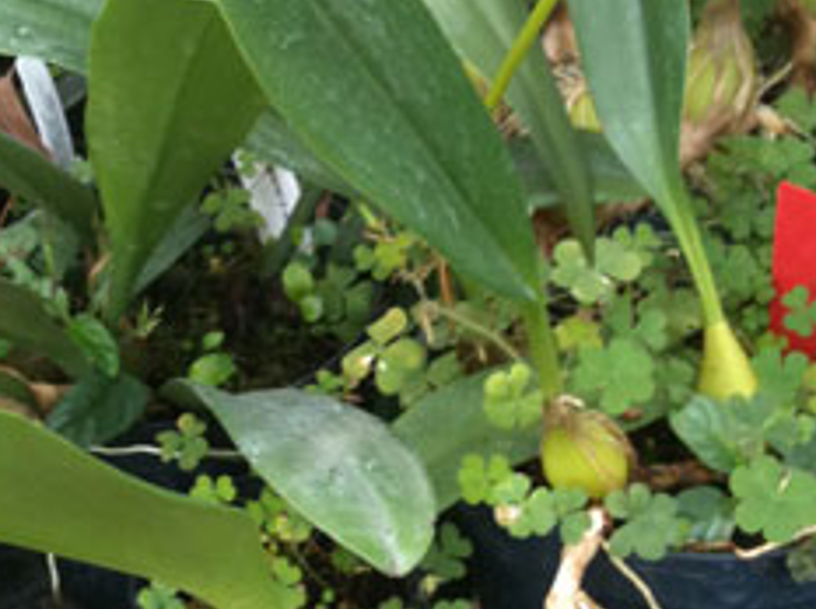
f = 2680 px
Q1. How far into the scene is the red plastic tag at pixel [800, 257], counting from the camera? I need it in inches. Format: JSON
A1. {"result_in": 37.5}

